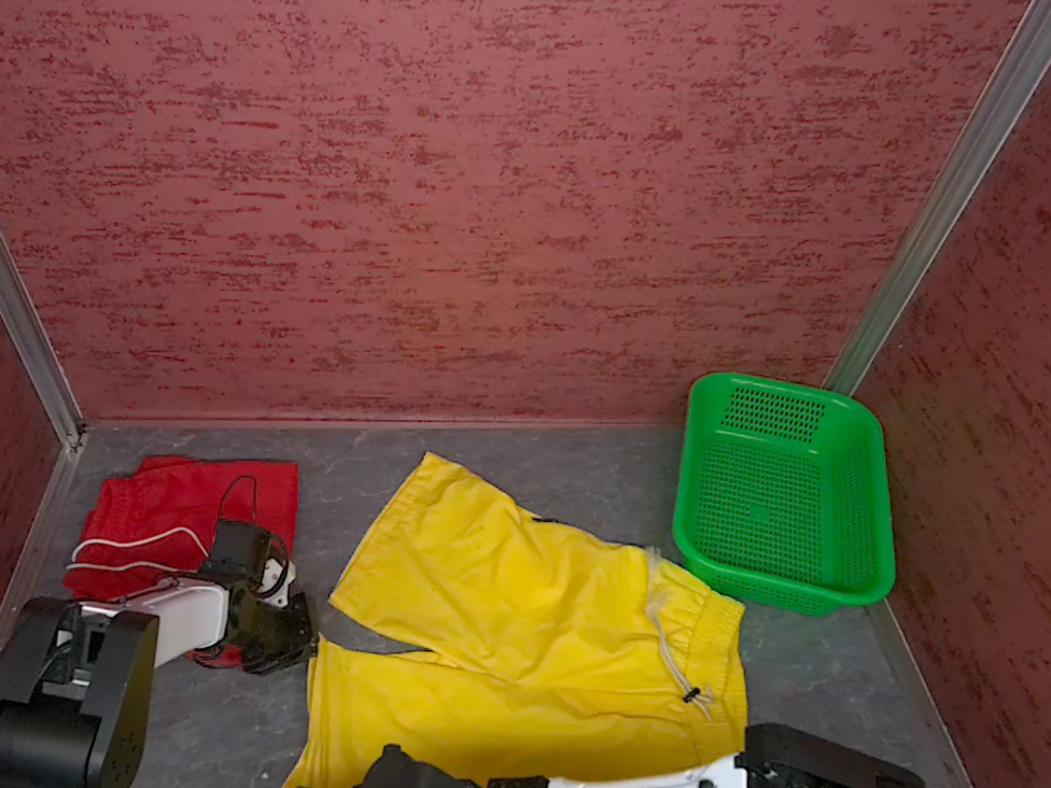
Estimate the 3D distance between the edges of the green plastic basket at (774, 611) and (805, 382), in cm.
39.9
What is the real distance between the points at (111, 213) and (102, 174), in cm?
5.1
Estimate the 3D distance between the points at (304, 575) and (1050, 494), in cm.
86.0
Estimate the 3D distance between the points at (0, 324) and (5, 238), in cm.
12.4
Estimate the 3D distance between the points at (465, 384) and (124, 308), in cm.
51.0
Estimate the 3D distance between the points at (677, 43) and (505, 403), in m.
0.542
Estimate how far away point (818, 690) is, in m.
0.962
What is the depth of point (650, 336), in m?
1.138
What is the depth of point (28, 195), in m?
0.976
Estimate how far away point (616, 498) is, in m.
1.157
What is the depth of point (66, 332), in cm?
113.9
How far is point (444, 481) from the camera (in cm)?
115.1
